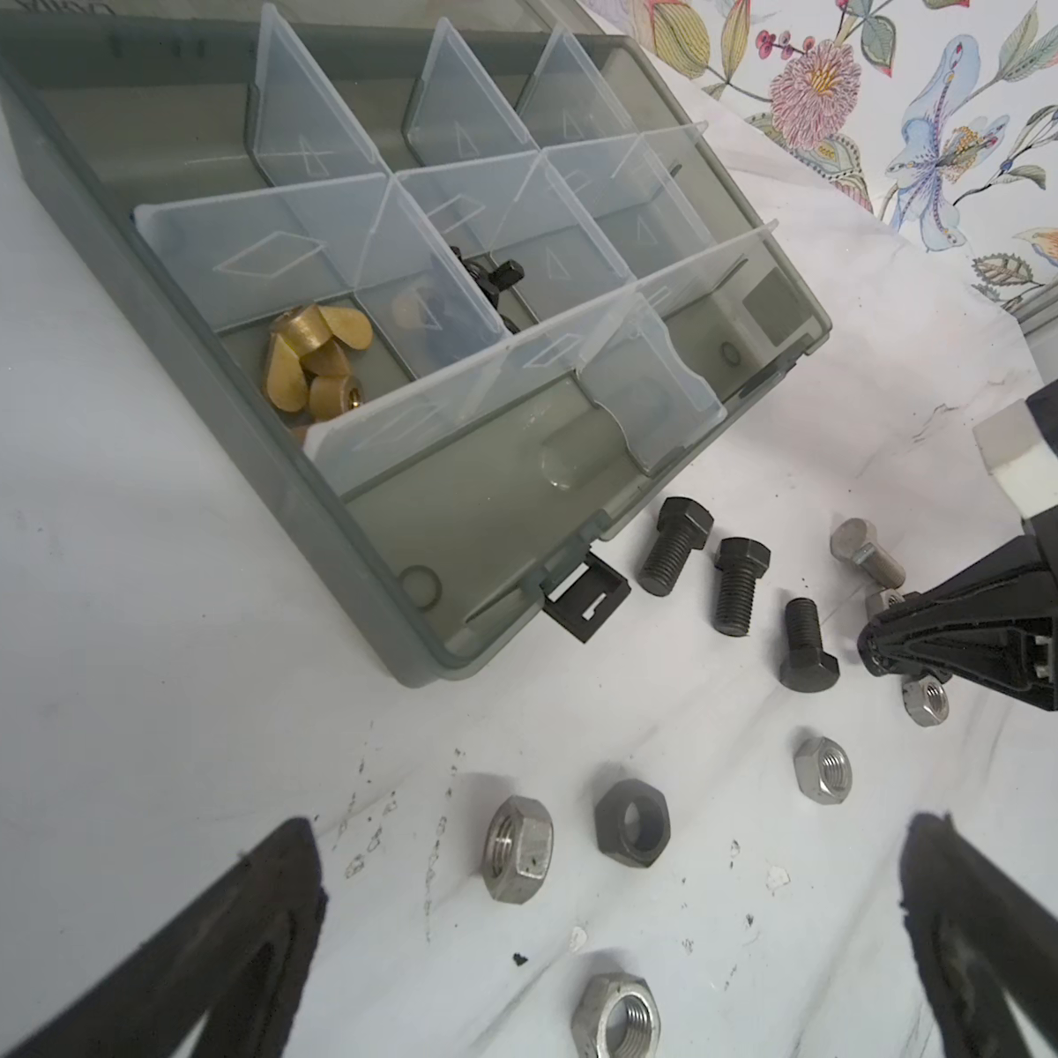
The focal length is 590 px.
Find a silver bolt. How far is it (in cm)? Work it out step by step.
Pixel: (854, 545)
Edges: (836, 529), (904, 572)
Size in the image = √((904 − 836)² + (572 − 529)²) = 80 px
True size ≈ 5.0 cm
Depth = focal length × true size / size in the image = 590 × 5.0 / 80 = 36.9 cm
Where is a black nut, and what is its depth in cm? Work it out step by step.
Pixel: (631, 831)
Edges: (595, 823), (669, 823)
Size in the image = 669 − 595 = 74 px
True size ≈ 2.6 cm
Depth = focal length × true size / size in the image = 590 × 2.6 / 74 = 20.7 cm
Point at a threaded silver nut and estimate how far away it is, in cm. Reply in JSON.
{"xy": [819, 762], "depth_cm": 26.6}
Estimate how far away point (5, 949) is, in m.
0.13
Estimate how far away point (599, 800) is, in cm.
21.4
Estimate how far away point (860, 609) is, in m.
0.34
